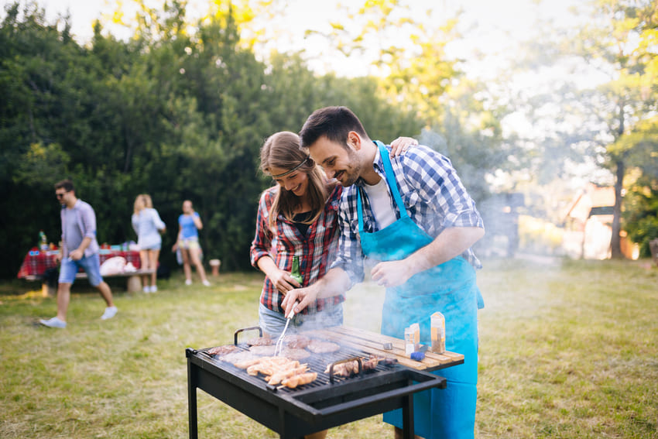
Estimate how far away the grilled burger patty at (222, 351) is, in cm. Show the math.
Opposite edges: (206, 353), (237, 347)
True size ≈ 15.6 cm
Size in pixels = sqrt((237 - 206)^2 + (353 - 347)^2) = 32 px
Focal length ≈ 450 px
Distance = focal length * true size / size in pixels = 450 * 15.6 / 32 = 219.4 cm
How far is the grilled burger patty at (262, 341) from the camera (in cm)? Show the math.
Opposite edges: (247, 341), (275, 341)
True size ≈ 14.7 cm
Size in pixels = 275 - 247 = 28 px
Distance = focal length * true size / size in pixels = 450 * 14.7 / 28 = 236.2 cm
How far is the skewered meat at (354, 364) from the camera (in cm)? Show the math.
Opposite edges: (324, 373), (379, 360)
True size ≈ 22.7 cm
Size in pixels = sqrt((379 - 324)^2 + (373 - 360)^2) = 57 px
Distance = focal length * true size / size in pixels = 450 * 22.7 / 57 = 179.2 cm
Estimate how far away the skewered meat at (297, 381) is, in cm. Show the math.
Opposite edges: (282, 386), (317, 374)
True size ≈ 14.2 cm
Size in pixels = sqrt((317 - 282)^2 + (386 - 374)^2) = 37 px
Distance = focal length * true size / size in pixels = 450 * 14.2 / 37 = 172.7 cm
